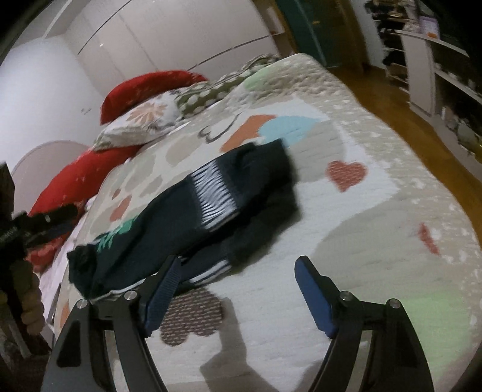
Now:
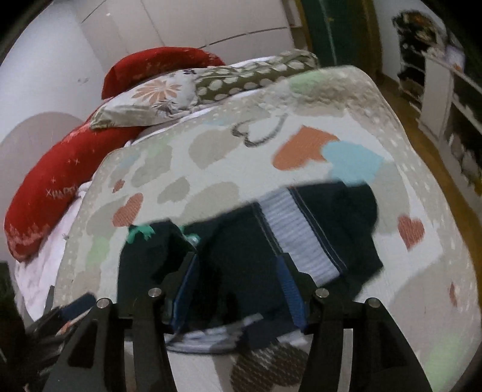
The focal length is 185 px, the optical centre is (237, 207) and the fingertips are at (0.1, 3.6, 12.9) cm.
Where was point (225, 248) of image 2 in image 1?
[165, 212]
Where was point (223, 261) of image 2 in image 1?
[162, 222]
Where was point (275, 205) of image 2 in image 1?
[202, 175]
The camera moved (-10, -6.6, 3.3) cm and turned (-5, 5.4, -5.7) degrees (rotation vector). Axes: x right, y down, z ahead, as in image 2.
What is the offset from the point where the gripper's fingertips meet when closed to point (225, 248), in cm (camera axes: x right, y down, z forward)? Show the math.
In image 1: (165, 212)
Lens distortion: small
Corrected for the turn = (165, 212) rotated by (5, -5.4, 5.7) degrees = (145, 187)
Parallax in x = 145 - 225 = -80 px
Pixels from centre = 145 - 237 = -92 px
Depth = (focal length × move right - pixels from centre × move ahead) / parallax = (185 × (-10) - (-92) × 3.3) / (-80) = (-1850 - (-303.6)) / (-80) = -1546.4 / (-80) = 19.3 cm
Right of the camera = (x - centre x) × depth / focal length = (225 - 237) × 19.3 / 185 = -1.3 cm
Down from the camera = (y - centre y) × depth / focal length = (248 - 207) × 19.3 / 185 = 4.3 cm
Offset = (right, down, depth) - fingertips = (-1.3, 4.3, 19.3) - (0.1, 3.6, 12.9) = (-1.4, 0.7, 6.4) cm
Would closing now pinch that exact spot? no
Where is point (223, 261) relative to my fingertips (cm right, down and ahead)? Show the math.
In image 1: (162, 222)
Lens distortion: small
Corrected for the turn = (162, 222) rotated by (5, -5.4, 5.7) degrees = (141, 197)
Parallax in x = 141 - 223 = -82 px
Pixels from centre = 141 - 237 = -96 px
Depth = (focal length × move right - pixels from centre × move ahead) / parallax = (185 × (-10) - (-96) × 3.3) / (-82) = (-1850 - (-316.8)) / (-82) = -1533.2 / (-82) = 18.7 cm
Right of the camera ≈ -1.5 cm
Down from the camera ≈ 5.6 cm
Offset = (right, down, depth) - fingertips = (-1.5, 5.6, 18.7) - (0.1, 3.6, 12.9) = (-1.6, 2.0, 5.8) cm
Would closing now pinch that exact spot? no
